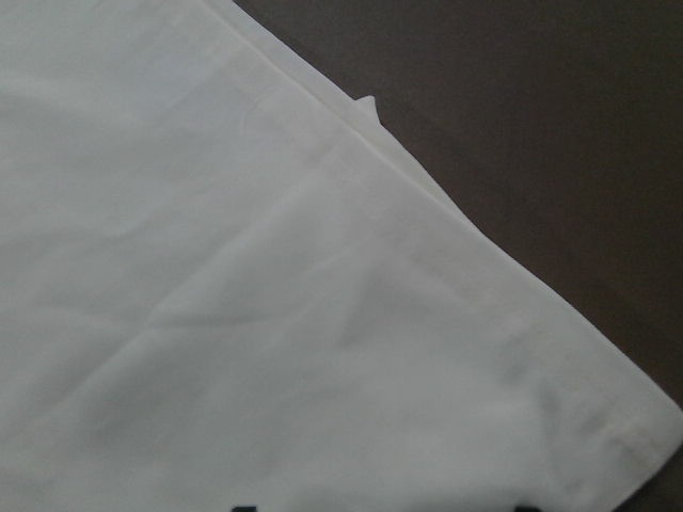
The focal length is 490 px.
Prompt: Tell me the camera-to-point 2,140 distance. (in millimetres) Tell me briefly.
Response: The depth is 242 millimeters.

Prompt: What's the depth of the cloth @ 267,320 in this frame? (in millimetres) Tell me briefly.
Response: About 185 millimeters.

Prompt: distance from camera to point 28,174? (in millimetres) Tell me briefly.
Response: About 231 millimeters from the camera.

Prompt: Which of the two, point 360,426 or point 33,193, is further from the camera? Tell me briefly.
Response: Farther: point 33,193

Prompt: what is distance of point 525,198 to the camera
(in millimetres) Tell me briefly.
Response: The depth is 182 millimeters.

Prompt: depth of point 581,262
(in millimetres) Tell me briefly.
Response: Close to 170 millimeters.

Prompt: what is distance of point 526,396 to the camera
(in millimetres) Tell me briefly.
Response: Approximately 158 millimeters.

